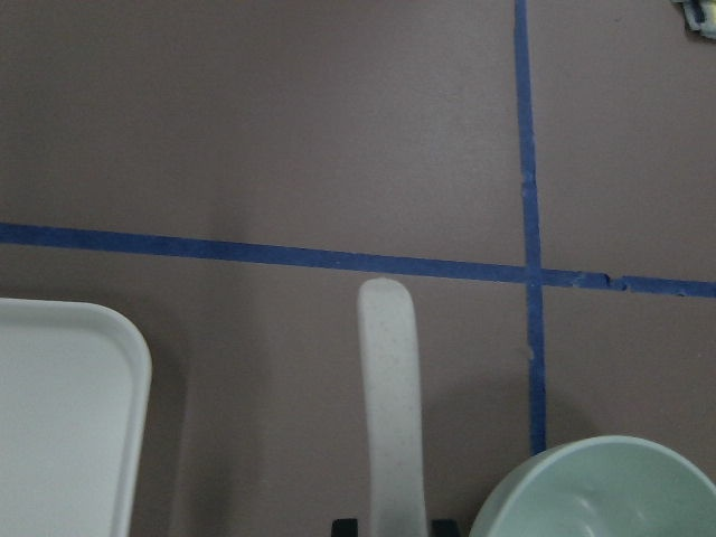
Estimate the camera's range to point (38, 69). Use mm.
272 mm.
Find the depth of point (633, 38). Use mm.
355 mm.
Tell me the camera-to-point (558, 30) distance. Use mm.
344 mm.
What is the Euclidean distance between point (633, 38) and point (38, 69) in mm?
370 mm.
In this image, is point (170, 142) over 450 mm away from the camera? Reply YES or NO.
NO.
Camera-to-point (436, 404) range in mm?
272 mm.
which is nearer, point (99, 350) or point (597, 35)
Point (99, 350).
